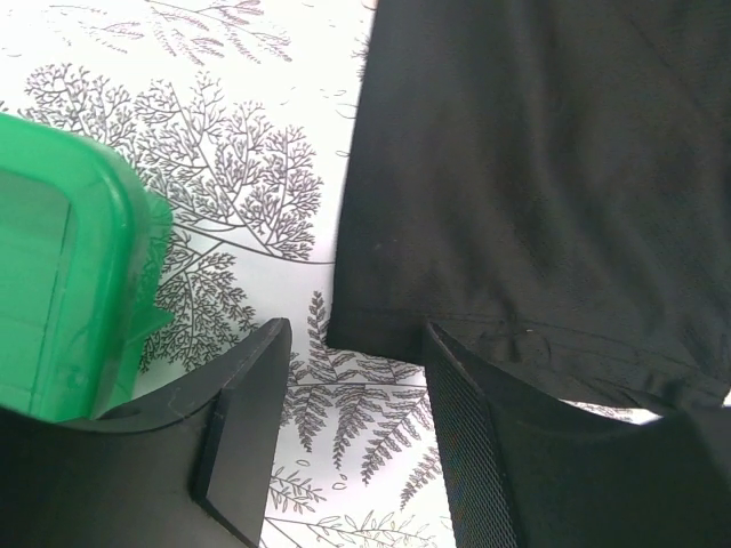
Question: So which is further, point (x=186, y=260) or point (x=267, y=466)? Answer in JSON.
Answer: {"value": "point (x=186, y=260)"}

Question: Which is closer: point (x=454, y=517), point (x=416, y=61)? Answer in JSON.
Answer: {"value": "point (x=454, y=517)"}

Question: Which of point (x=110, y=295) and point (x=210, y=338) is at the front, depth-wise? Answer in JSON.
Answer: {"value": "point (x=110, y=295)"}

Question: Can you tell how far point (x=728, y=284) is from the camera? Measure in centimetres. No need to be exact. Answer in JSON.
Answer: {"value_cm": 16}

